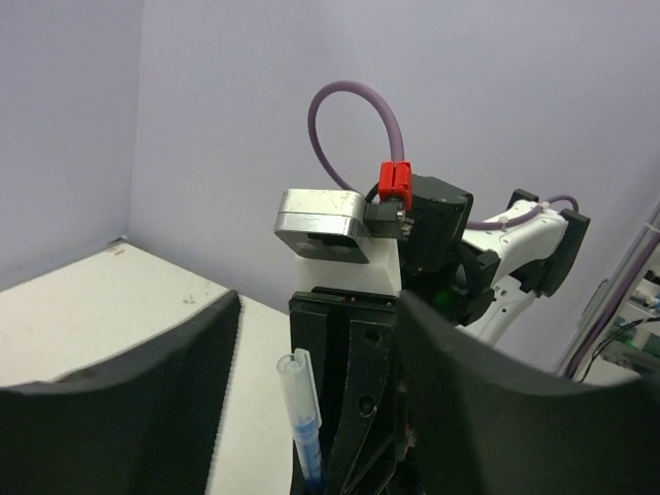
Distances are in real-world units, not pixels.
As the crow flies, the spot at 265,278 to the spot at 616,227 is 70.4 centimeters.
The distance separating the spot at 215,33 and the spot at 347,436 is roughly 83.2 centimeters.
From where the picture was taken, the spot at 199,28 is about 79.9 centimeters away.
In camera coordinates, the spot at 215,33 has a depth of 79.2 centimeters.
